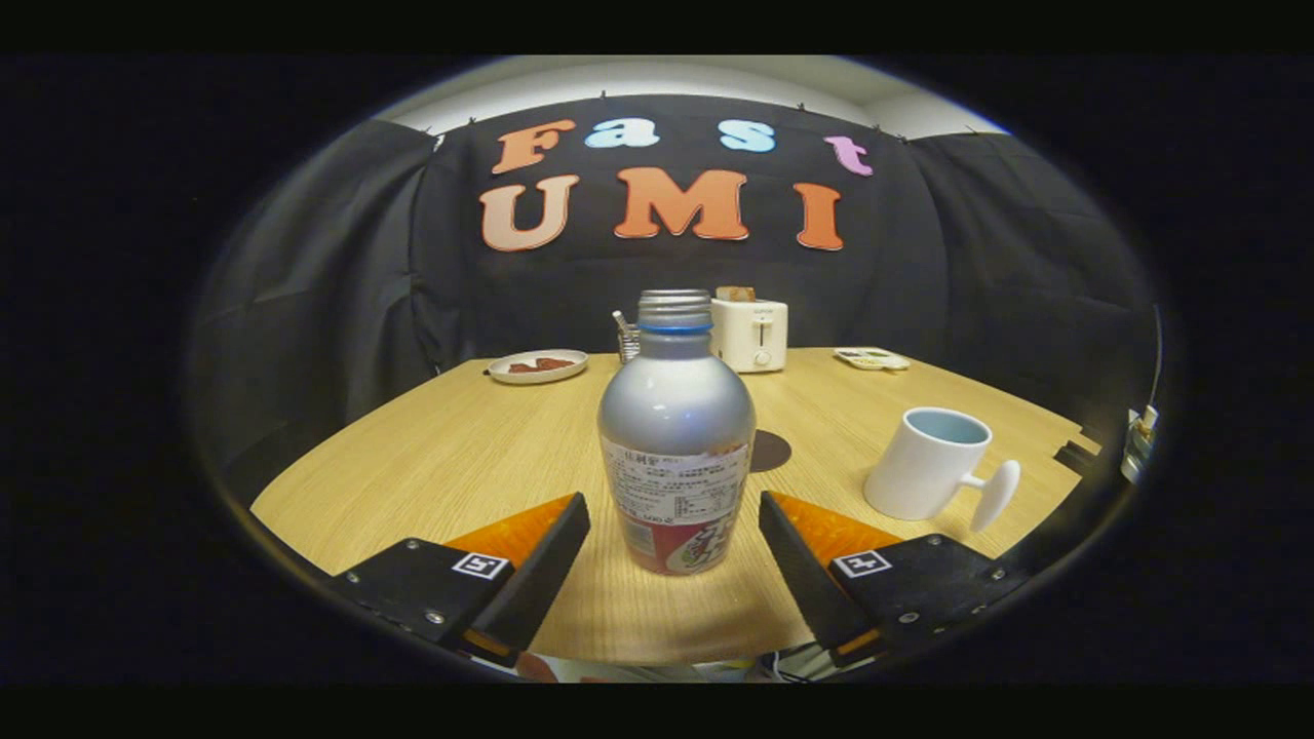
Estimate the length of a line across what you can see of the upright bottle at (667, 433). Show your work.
Real size ≈ 6.3 cm
Edge pixels: (601, 433), (755, 433)
Size in pixels = 755 - 601 = 154 px
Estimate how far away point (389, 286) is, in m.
0.651
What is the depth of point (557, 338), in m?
0.820
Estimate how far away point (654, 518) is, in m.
0.139
